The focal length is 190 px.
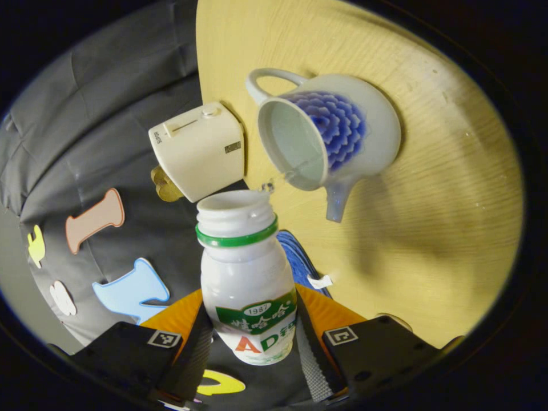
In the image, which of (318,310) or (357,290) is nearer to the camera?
(318,310)

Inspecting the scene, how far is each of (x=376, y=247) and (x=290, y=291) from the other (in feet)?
0.470

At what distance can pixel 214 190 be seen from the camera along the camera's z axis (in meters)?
0.442

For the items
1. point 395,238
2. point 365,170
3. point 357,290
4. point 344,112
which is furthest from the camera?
point 357,290

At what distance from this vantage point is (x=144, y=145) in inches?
15.38

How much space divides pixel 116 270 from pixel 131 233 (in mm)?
157

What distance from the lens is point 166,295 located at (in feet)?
1.309

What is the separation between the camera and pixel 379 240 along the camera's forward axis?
17.6 centimetres

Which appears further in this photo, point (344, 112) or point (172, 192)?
point (172, 192)

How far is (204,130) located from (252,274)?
11.03 inches

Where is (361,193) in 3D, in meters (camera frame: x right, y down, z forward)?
(0.090, -0.014, 0.172)

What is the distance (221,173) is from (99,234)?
1.595 ft

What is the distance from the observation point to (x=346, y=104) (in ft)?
0.252

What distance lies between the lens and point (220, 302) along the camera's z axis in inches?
3.21

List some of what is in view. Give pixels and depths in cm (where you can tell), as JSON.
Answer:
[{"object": "white water bottle", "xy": [248, 279]}, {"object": "blue coaster", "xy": [298, 257], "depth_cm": 40.0}, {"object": "open white-and-blue teapot", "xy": [339, 131], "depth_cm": 7.8}]

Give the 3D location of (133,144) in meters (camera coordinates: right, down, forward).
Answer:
(-0.387, -0.201, 0.372)

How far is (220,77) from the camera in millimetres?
236

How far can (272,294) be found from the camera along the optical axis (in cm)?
8.5
